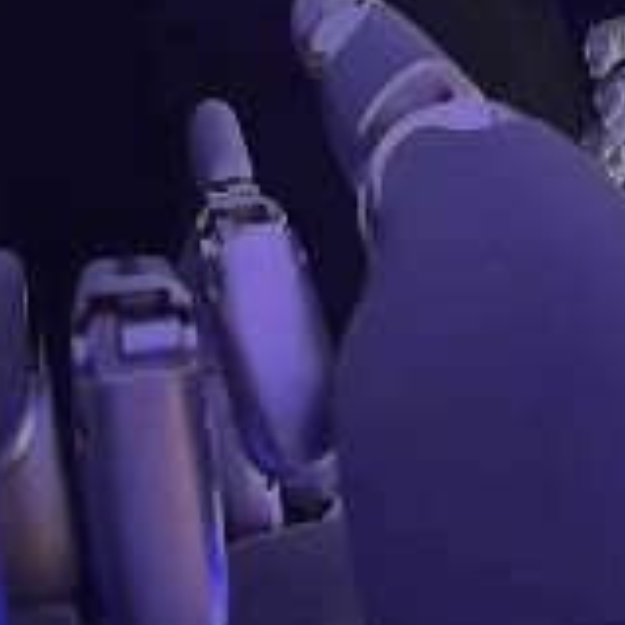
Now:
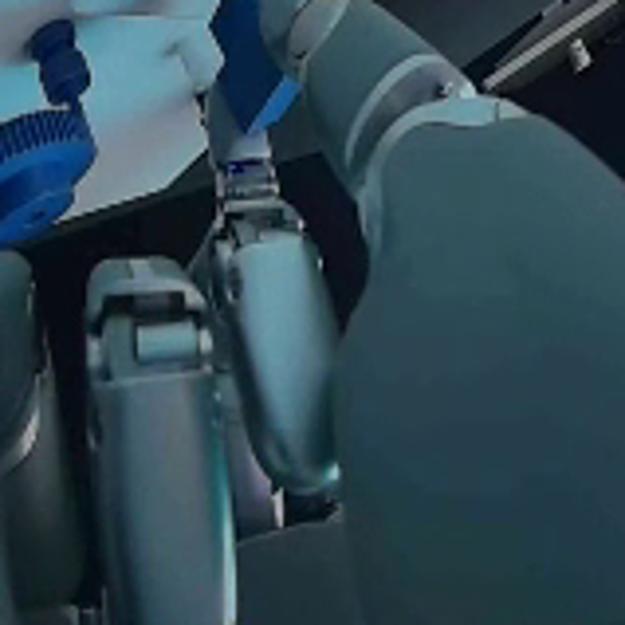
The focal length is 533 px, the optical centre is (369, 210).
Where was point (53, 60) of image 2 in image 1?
out of view
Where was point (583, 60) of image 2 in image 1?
out of view
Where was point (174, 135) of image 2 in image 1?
out of view
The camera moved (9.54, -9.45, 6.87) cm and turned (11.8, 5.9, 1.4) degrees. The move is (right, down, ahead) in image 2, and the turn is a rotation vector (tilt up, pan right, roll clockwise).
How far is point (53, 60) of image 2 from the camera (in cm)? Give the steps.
Same point in image 1: out of view, so can't triangulate
Depth ~ 12.7 cm
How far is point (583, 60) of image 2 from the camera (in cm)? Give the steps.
Same point in image 1: out of view, so can't triangulate
Depth ~ 202.0 cm
